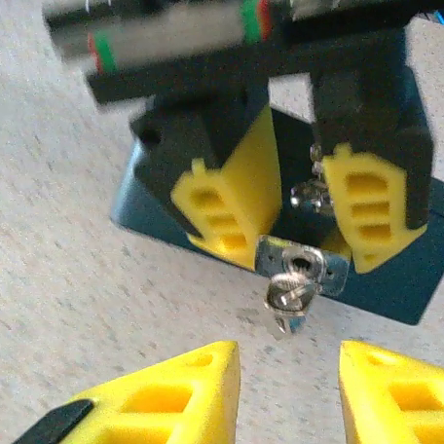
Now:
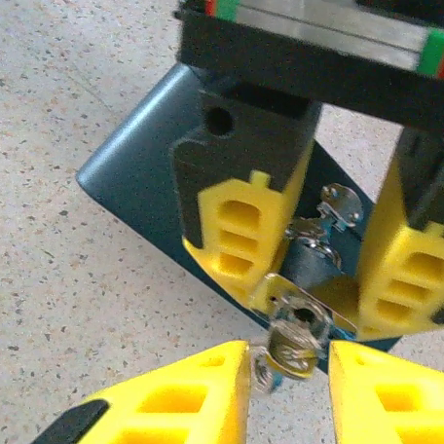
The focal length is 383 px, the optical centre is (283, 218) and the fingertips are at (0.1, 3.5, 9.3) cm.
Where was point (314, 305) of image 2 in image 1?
[303, 251]
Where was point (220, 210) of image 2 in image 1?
[195, 203]
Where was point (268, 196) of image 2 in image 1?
[211, 175]
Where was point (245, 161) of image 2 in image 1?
[182, 156]
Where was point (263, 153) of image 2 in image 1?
[190, 145]
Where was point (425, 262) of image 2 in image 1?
[362, 180]
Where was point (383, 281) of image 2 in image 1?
[346, 210]
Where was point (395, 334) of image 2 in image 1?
[394, 251]
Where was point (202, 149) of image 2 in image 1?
[150, 162]
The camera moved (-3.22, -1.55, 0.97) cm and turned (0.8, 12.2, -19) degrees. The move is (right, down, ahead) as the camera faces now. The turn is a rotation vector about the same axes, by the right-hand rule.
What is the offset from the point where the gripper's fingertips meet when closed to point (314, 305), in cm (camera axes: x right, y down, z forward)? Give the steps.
In image 1: (303, 251)
Lens distortion: small
Corrected for the turn = (303, 251) rotated by (-0.8, -12.2, 19) degrees = (209, 248)
Parallax in x = 209 - 314 = -105 px
Pixels from centre = 209 - 283 = -74 px
Depth = (focal length · move right - pixels from centre · move ahead) / parallax = (383 · (-3.22) - (-74) · 0.97) / (-105) = (-1233.26 - (-71.78)) / (-105) = -1161.48 / (-105) = 11.1 cm
Right of the camera = (x - centre x) · depth / focal length = (314 - 283) · 11.1 / 383 = 0.9 cm
Down from the camera = (y - centre y) · depth / focal length = (305 - 218) · 11.1 / 383 = 2.5 cm
From the fingertips = (right, down, depth) - fingertips = (0.9, 2.5, 11.1) - (0.1, 3.5, 9.3) = (0.8, -1.0, 1.8) cm
Between the fingers? no
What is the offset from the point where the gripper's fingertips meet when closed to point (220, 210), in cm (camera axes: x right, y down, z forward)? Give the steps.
In image 1: (195, 203)
Lens distortion: small
Corrected for the turn = (195, 203) rotated by (-0.8, -12.2, 19) degrees = (115, 163)
Parallax in x = 115 - 220 = -105 px
Pixels from centre = 115 - 283 = -168 px
Depth = (focal length · move right - pixels from centre · move ahead) / parallax = (383 · (-3.22) - (-168) · 0.97) / (-105) = (-1233.26 - (-162.96)) / (-105) = -1070.3 / (-105) = 10.2 cm
Right of the camera = (x - centre x) · depth / focal length = (220 - 283) · 10.2 / 383 = -1.7 cm
Down from the camera = (y - centre y) · depth / focal length = (210 - 218) · 10.2 / 383 = -0.2 cm
From the fingertips = (right, down, depth) - fingertips = (-1.7, -0.2, 10.2) - (0.1, 3.5, 9.3) = (-1.8, -3.7, 0.9) cm
Between the fingers? no
